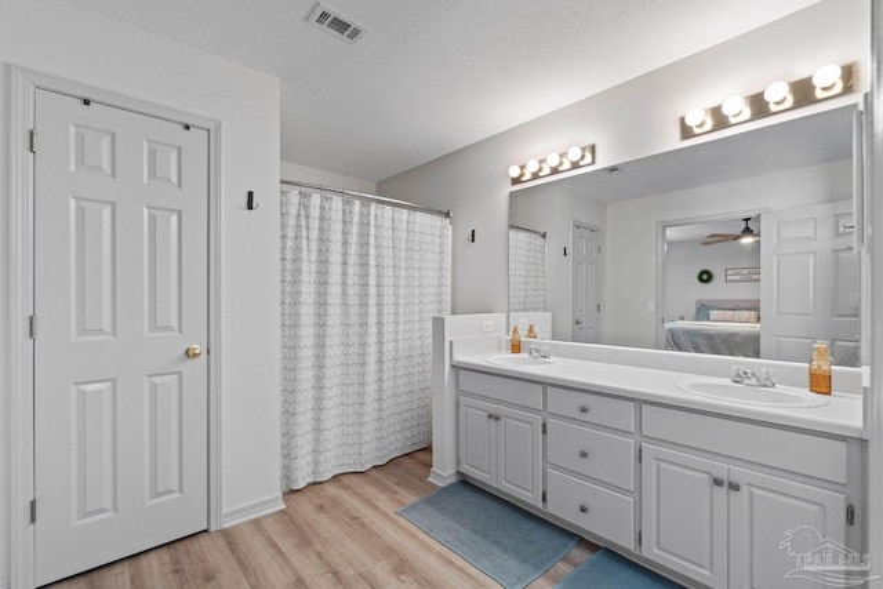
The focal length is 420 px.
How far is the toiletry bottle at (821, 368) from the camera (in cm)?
170.2
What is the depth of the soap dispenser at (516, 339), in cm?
288.7
